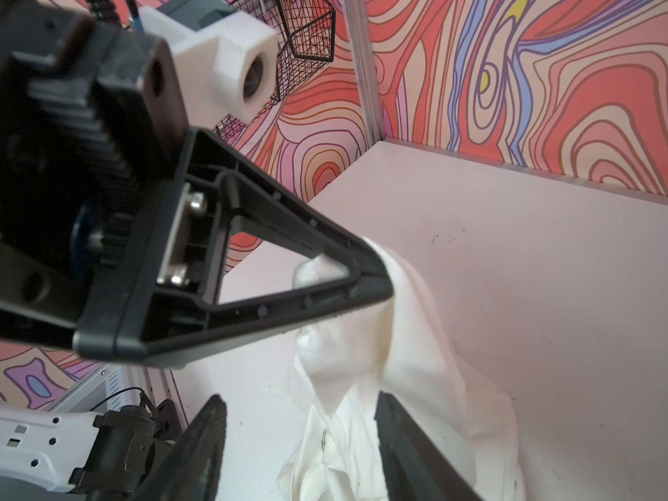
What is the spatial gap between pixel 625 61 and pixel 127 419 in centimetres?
76.5

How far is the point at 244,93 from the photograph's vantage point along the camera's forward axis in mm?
125

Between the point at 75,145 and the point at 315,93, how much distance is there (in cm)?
67.2

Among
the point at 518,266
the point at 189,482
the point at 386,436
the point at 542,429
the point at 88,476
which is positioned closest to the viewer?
the point at 189,482

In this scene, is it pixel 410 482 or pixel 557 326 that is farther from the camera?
pixel 557 326

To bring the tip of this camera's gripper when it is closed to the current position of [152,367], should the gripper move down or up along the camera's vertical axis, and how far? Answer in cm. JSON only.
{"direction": "up", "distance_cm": 2.4}

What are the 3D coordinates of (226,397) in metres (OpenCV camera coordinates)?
(-0.174, 0.221, 0.431)

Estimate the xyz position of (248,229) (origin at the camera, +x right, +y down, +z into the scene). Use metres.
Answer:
(-0.034, -0.008, 0.107)

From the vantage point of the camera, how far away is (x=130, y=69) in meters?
0.055

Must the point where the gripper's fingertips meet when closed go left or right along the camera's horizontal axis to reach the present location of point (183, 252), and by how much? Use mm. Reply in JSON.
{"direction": "left", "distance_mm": 29}

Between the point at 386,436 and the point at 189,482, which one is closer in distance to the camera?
the point at 189,482

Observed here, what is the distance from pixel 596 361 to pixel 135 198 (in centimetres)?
46.4

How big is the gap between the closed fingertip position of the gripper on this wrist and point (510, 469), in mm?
328

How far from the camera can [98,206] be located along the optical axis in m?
0.073

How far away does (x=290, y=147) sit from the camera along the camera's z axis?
66.4cm

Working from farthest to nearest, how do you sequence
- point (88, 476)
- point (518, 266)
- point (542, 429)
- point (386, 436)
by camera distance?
point (518, 266)
point (542, 429)
point (88, 476)
point (386, 436)

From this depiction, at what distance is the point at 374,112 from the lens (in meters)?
0.766

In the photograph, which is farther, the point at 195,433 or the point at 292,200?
the point at 292,200

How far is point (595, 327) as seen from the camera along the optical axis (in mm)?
377

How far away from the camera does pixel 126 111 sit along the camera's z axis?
5.9cm

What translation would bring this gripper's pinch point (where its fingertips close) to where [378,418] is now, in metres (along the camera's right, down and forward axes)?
(0.028, 0.001, 0.000)

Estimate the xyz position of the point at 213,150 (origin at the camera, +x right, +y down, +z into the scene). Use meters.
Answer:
(-0.039, -0.030, 0.086)

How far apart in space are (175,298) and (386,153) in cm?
73.4

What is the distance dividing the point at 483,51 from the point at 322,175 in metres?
0.400

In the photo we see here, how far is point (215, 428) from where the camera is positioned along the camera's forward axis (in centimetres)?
7.8

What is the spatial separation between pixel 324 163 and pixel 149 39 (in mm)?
713

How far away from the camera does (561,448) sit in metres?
0.314
